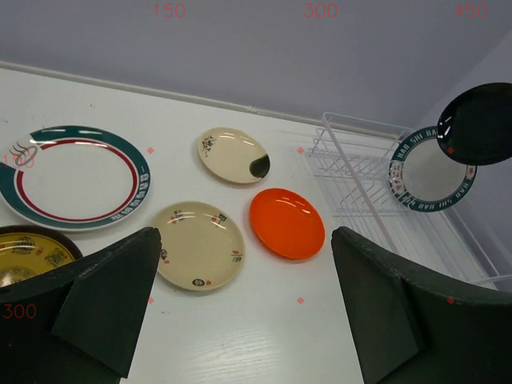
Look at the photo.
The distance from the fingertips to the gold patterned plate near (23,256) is 358 mm.
